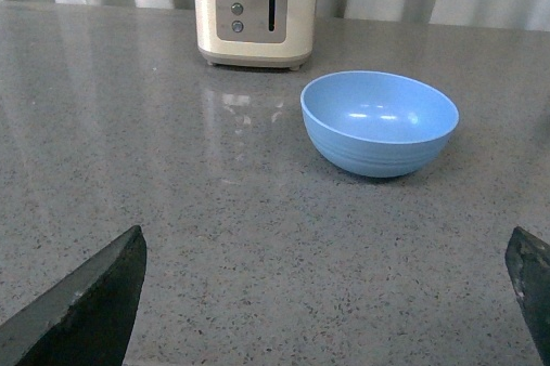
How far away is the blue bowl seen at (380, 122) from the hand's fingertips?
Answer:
Around 351 millimeters to the blue bowl seen at (380, 122).
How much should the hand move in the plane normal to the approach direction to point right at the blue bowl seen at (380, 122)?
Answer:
The sideways and vertical offset from the gripper's axis to the blue bowl seen at (380, 122) is 91 millimeters to the right and 124 millimeters down.
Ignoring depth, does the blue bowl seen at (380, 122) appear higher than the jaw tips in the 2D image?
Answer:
Yes.
